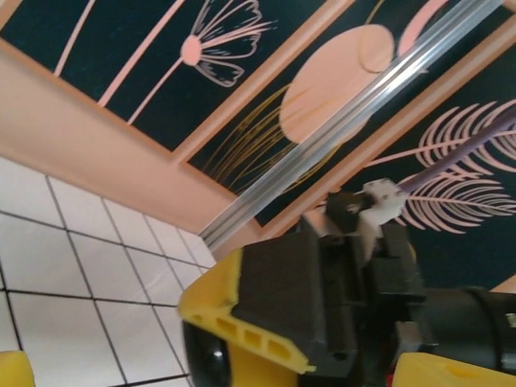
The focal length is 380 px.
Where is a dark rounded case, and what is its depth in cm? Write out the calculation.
Location: (208, 368)
Edge pixels: (188, 362), (228, 355)
Size in pixels = √((228 - 188)² + (362 - 355)²) = 41 px
Physical size ≈ 1.8 cm
Depth = focal length × physical size / size in pixels = 380 × 1.8 / 41 = 16.7 cm
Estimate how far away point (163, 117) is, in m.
0.572
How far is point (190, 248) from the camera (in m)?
0.737
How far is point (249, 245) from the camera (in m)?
0.172
